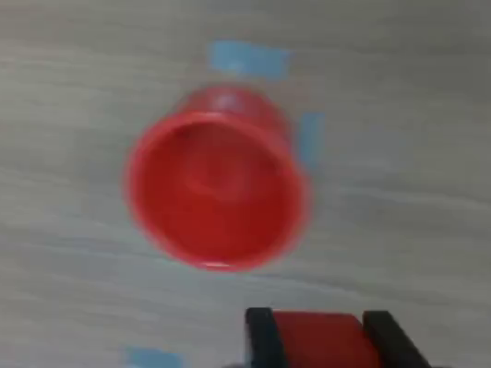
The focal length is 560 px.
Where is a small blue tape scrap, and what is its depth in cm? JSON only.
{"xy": [242, 58], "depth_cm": 33.5}
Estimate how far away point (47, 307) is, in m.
0.44
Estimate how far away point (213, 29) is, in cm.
33.1
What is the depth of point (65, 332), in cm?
45.0
